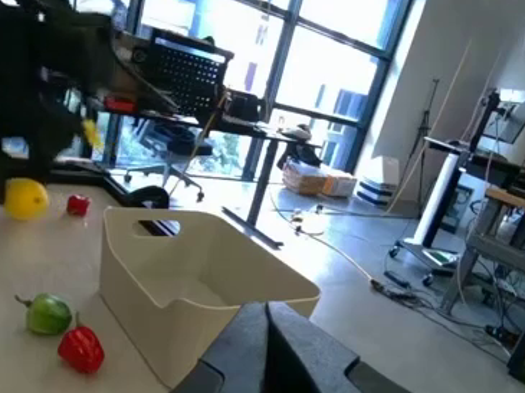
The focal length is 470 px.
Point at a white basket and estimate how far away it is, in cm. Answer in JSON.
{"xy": [181, 278], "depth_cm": 52.9}
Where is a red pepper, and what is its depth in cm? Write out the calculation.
Location: (79, 347)
Edge pixels: (65, 334), (100, 364)
Span in the image = √((100 − 65)² + (364 − 334)²) = 46 px
Real span ≈ 3.5 cm
Distance from the camera = focal length × real span / span in the image = 470 × 3.5 / 46 = 35.8 cm
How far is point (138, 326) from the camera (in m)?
0.38
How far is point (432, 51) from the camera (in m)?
5.05
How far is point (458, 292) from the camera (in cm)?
305.2
